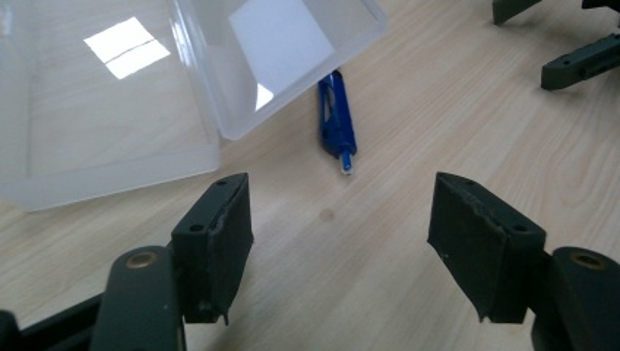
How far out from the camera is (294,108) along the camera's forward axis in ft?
0.536

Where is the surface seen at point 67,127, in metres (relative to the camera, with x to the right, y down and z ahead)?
(-0.102, -0.020, 0.132)

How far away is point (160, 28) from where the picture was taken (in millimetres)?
176

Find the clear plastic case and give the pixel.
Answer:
(110, 110)

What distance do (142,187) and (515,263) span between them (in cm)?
12.4

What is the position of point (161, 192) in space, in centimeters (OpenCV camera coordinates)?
(-5.9, 0.7, 12.5)

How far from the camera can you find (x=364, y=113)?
17.2 cm

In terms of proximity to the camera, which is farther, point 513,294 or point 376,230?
point 376,230

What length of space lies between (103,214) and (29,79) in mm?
80

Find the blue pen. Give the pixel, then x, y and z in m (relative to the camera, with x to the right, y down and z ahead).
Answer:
(337, 119), at (0.013, -0.027, 0.153)

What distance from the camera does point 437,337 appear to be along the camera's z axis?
0.378 ft

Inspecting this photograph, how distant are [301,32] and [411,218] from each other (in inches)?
3.55

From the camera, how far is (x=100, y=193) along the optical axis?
4.64 inches

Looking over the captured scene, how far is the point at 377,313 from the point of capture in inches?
4.56

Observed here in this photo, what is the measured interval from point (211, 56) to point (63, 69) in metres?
0.071

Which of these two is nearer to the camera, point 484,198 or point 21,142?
point 484,198

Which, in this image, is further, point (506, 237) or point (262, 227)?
point (262, 227)

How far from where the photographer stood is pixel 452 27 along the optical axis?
24.1cm

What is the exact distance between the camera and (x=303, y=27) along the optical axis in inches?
4.79
